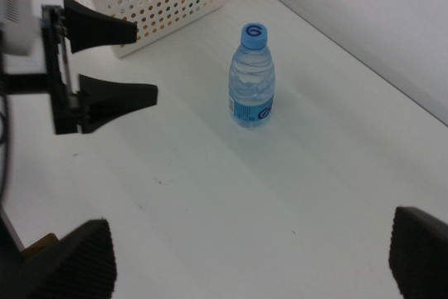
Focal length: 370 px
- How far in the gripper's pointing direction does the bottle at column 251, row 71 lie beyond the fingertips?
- Approx. 39.1cm.
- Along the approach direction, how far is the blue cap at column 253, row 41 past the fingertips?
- Around 36.7cm to go.
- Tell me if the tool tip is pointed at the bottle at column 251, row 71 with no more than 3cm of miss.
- Yes
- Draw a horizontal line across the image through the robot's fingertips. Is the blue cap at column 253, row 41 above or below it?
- The blue cap at column 253, row 41 appears above the robot's fingertips in the image.
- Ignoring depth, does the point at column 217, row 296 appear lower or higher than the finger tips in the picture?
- In the picture, the point at column 217, row 296 appears lower than the finger tips.
